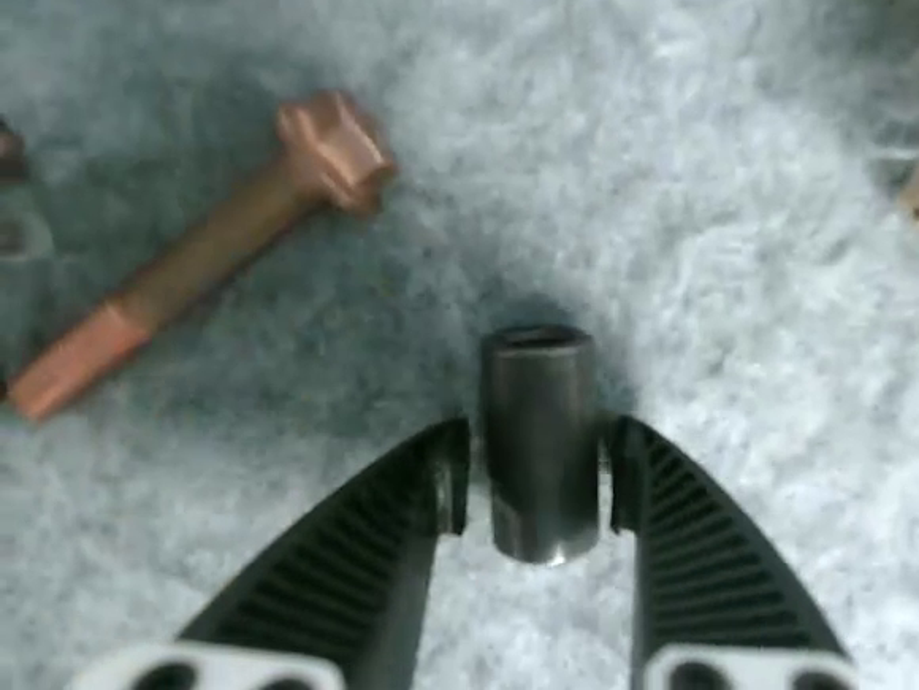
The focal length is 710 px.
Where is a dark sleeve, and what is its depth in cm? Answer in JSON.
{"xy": [539, 395], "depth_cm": 9.9}
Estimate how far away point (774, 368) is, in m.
0.115
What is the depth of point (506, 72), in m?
0.107
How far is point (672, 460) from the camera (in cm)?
10.5
